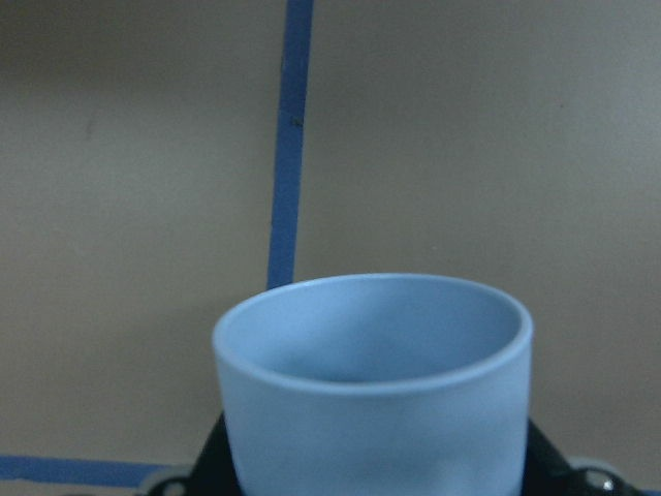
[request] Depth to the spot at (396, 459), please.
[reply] About 10.2 cm.
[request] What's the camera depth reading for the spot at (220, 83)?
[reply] About 18.6 cm.
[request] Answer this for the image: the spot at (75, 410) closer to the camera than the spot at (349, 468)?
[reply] No.
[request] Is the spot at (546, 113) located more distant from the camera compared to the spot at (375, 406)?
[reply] Yes.
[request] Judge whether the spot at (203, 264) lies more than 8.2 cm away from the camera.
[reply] Yes.
